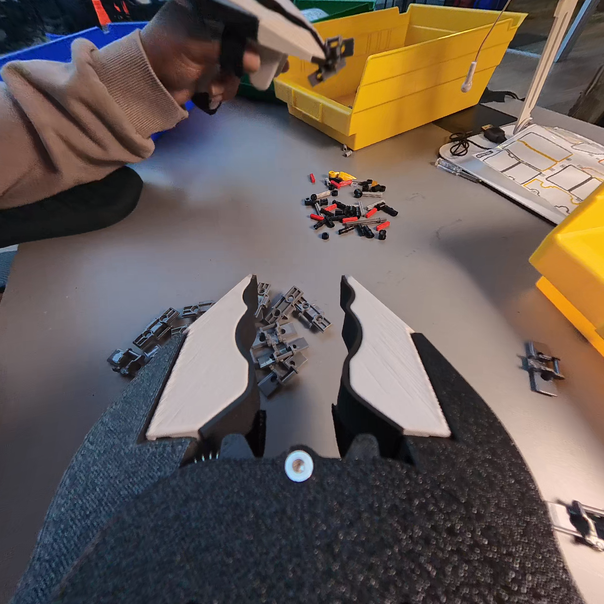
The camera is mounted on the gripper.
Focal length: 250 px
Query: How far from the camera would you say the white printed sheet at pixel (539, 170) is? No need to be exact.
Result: It's roughly 28cm from the lens.
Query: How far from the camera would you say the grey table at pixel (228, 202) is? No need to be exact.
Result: It's roughly 31cm from the lens.
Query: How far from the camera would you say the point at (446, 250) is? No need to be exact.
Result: It's roughly 24cm from the lens.
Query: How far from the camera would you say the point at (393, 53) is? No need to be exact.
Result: It's roughly 28cm from the lens.
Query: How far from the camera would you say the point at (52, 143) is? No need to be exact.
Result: It's roughly 26cm from the lens.
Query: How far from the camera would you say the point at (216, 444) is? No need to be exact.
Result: It's roughly 7cm from the lens.
